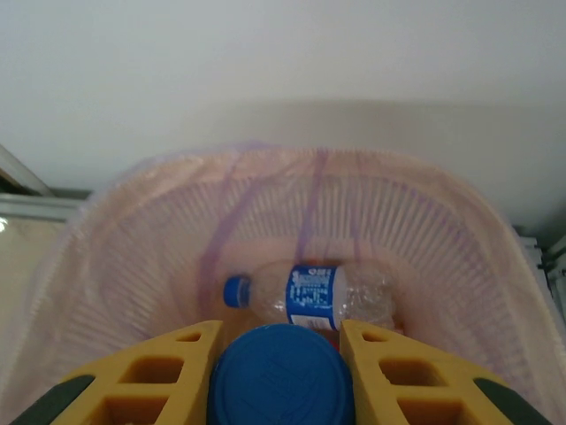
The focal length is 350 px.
What is the Euclidean distance between the bin located at (116,257) and the spot at (129,343)?
about 66 mm
Depth check: which is nearer the camera, the spot at (55,143) or the spot at (26,350)?
the spot at (26,350)
What's the extra depth of the bin located at (116,257) beyond the blue-capped bottle located at (281,359)?
about 154 mm
camera to the spot at (409,248) distance pls
about 258 mm
